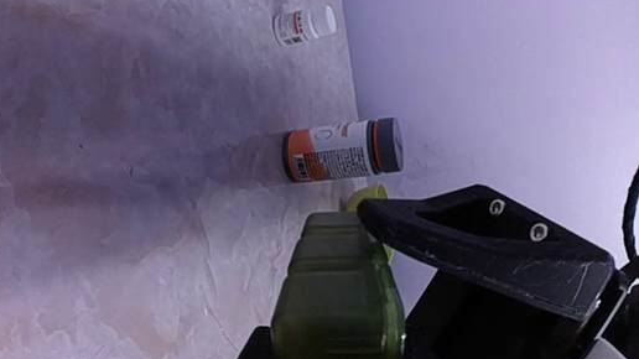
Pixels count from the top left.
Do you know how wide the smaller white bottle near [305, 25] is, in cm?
3.1 centimetres
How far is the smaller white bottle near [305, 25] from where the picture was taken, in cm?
43.5 centimetres
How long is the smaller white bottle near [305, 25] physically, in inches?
2.5 inches
